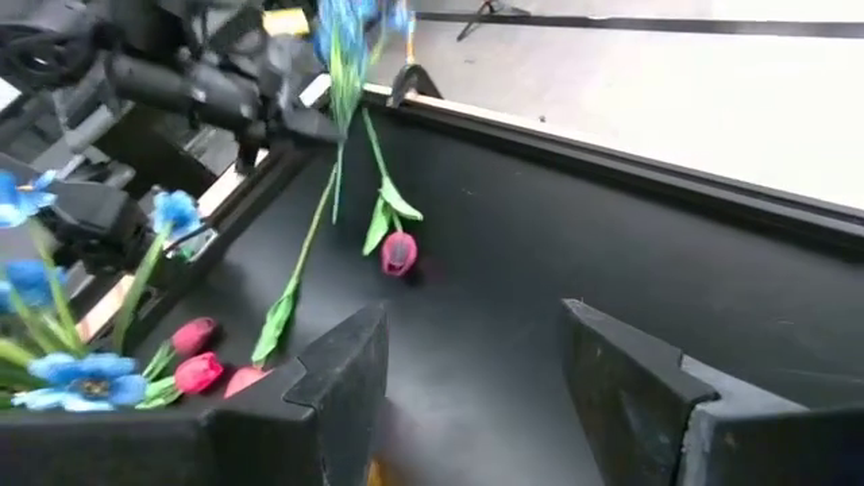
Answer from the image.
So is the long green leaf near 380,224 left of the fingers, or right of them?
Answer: Left.
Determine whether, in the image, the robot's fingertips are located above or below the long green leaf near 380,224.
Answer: Below.
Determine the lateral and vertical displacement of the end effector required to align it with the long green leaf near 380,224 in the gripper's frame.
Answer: 7.8 centimeters to the left / 9.4 centimeters down.
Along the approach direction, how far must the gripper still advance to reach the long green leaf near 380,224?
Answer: 36.2 centimeters.
